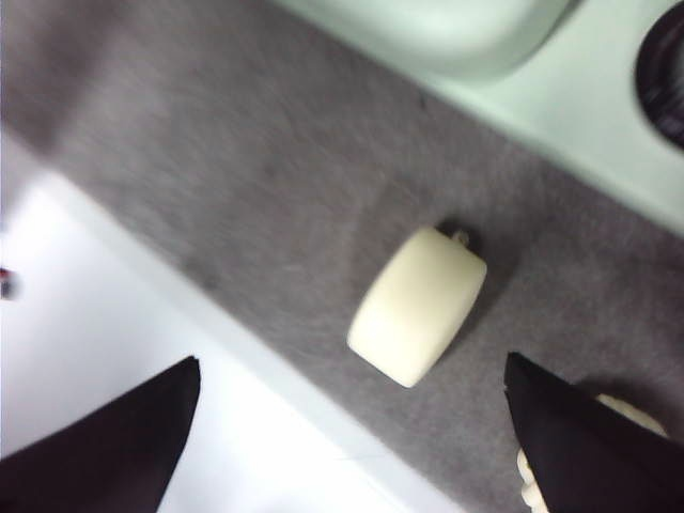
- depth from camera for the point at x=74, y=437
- about 0.083 metres
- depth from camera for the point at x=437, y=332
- about 0.175 metres
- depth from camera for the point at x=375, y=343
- about 0.183 metres
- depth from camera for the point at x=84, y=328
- about 0.282 metres
